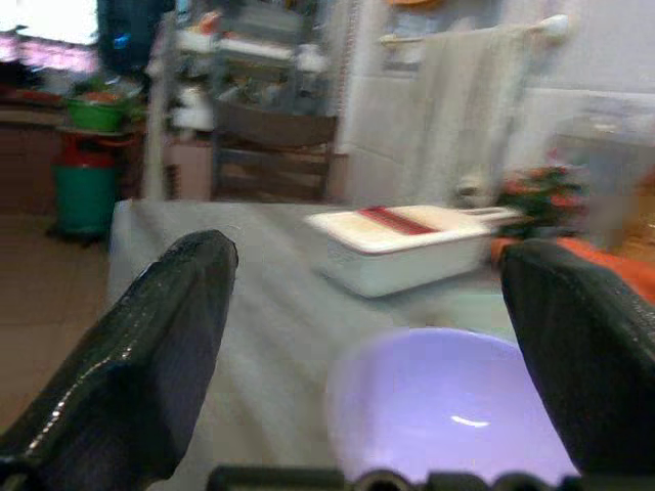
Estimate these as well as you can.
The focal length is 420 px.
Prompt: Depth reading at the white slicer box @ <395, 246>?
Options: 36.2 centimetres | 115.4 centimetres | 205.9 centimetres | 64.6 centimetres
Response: 36.2 centimetres

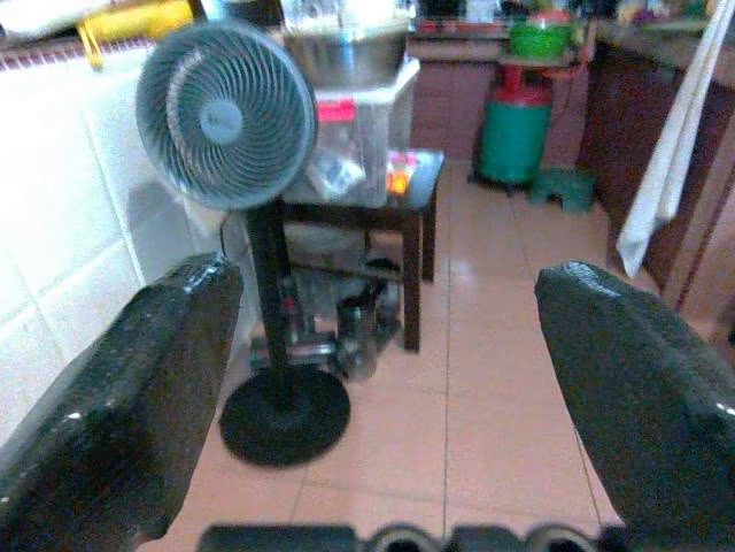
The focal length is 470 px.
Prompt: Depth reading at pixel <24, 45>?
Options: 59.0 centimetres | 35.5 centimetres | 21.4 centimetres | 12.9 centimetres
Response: 59.0 centimetres

